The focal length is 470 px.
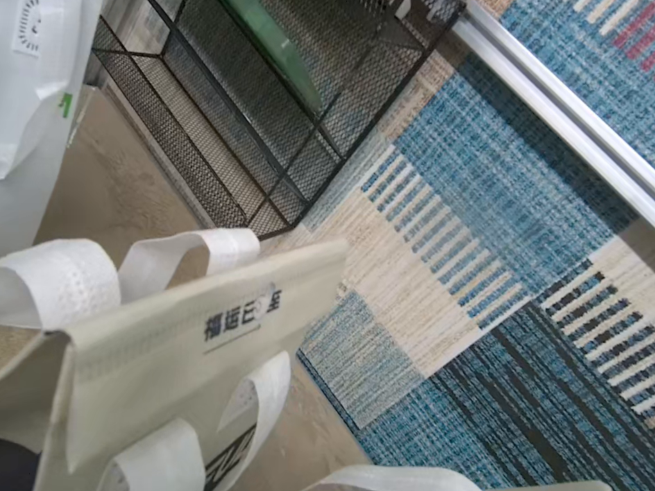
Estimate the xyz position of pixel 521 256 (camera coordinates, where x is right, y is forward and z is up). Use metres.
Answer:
(0.195, 0.505, -0.012)

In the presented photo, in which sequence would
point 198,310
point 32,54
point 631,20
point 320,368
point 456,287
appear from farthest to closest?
1. point 320,368
2. point 456,287
3. point 631,20
4. point 32,54
5. point 198,310

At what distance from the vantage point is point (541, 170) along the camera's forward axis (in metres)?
0.49

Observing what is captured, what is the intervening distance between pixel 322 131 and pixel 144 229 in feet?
0.80

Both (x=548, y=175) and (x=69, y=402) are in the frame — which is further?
(x=548, y=175)

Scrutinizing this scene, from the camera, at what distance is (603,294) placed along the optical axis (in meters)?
0.48

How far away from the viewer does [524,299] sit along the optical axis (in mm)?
508

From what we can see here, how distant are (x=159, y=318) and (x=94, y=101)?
0.67m

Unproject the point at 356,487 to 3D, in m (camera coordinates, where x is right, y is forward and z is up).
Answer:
(0.013, 0.223, -0.108)

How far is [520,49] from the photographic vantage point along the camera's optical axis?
1.465ft

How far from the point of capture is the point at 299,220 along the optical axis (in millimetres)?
607

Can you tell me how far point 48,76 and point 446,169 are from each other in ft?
1.30

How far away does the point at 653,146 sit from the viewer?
0.44 meters

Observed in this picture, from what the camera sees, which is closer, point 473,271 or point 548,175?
point 548,175

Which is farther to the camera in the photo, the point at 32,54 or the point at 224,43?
the point at 224,43

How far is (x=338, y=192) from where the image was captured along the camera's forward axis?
23.10 inches

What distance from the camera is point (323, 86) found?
1.829 feet

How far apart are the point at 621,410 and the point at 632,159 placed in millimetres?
226

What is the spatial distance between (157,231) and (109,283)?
46.8 cm

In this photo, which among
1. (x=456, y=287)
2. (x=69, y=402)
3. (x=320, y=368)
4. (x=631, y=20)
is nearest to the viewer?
(x=69, y=402)

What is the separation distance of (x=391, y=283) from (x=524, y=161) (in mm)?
185

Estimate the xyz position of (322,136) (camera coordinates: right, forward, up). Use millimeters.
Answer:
(-9, 576, 121)

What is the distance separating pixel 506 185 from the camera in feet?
1.65
